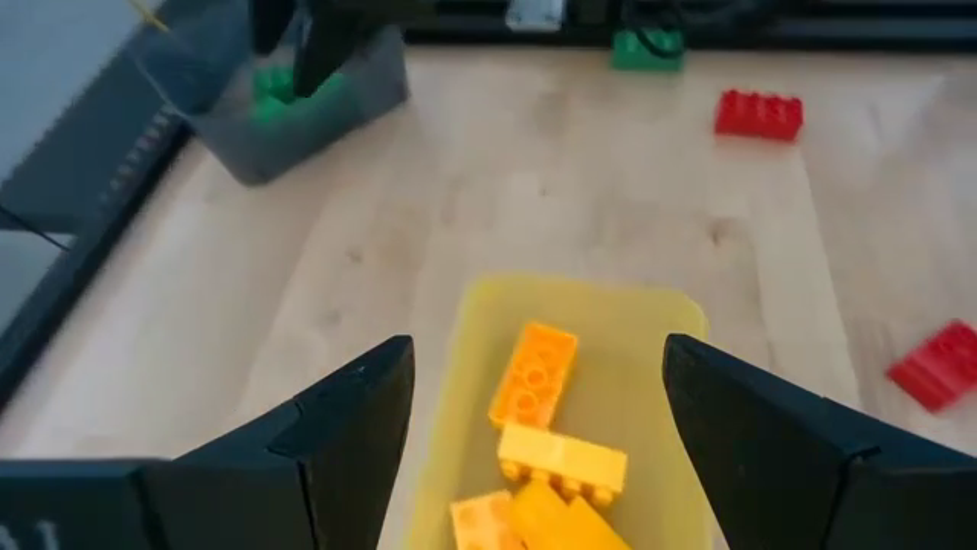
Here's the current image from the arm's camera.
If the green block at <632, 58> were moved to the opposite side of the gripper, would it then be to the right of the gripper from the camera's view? No
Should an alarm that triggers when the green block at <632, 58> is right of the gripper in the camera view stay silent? No
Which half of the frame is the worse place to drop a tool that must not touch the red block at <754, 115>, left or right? Right
